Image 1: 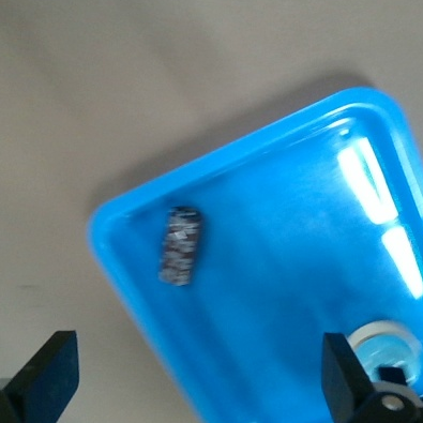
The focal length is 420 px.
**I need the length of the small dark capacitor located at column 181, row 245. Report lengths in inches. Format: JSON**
{"value_in": 2.6}

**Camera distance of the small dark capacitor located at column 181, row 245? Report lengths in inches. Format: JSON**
{"value_in": 13.2}

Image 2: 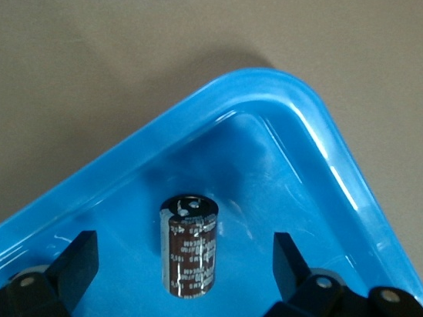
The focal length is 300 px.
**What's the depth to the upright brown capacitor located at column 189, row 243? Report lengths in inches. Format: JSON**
{"value_in": 5.7}

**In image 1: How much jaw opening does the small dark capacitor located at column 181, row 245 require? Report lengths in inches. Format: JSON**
{"value_in": 1.1}

